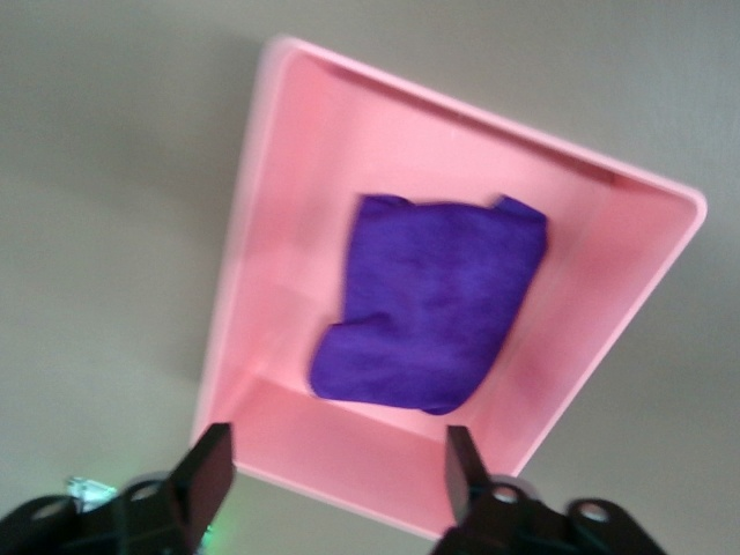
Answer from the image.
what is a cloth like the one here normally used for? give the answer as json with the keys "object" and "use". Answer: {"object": "cloth", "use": "wiping, cleaning or drying things"}
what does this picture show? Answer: a folded purple cloth lies inside a pink plastic bin on a plain greyish surface, with two black gripper fingers at the bottom edge.
Can you tell me whether the spot at pixel [622, 379] or the spot at pixel [634, 290] is closer to the camera? Answer: It's the spot at pixel [634, 290].
Please determine how far apart the spot at pixel [436, 176] and the spot at pixel [362, 234] are. Answer: Looks like 0.073m.
Work out how far the pink bin at pixel [288, 231] is from the camera's viewpoint. Answer: Approximately 0.374m.
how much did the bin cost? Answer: i can't tell the bin's price from a photo.
From where the camera is, is the spot at pixel [460, 450] the more distant one compared to the table at pixel [312, 526]? Reply YES or NO. Answer: NO
